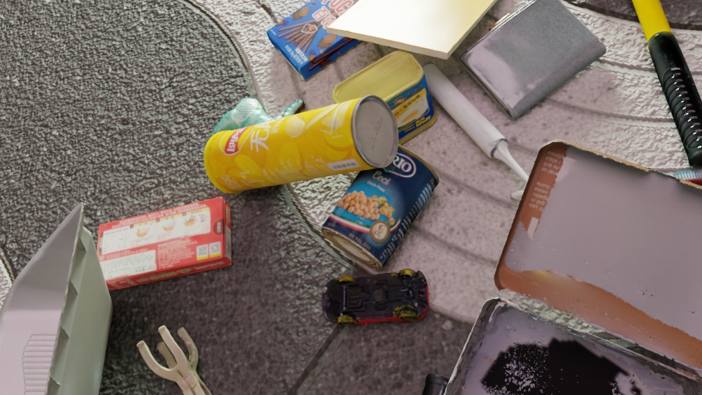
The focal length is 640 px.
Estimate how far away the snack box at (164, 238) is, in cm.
71.2
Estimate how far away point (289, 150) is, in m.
0.618
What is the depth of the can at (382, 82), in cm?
69.2
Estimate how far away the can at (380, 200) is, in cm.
64.5
